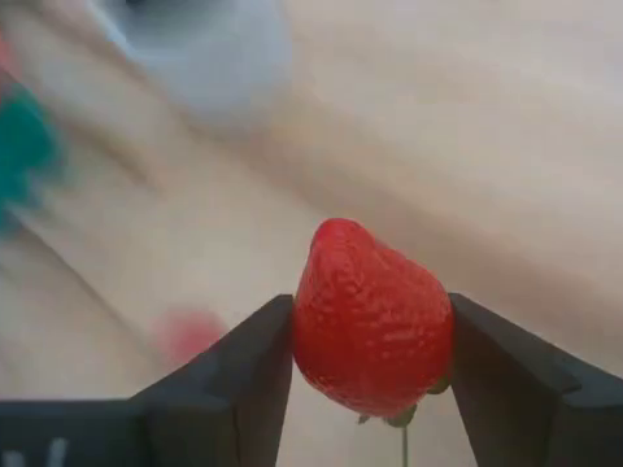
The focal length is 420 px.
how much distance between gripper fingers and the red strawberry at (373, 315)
2.2 cm
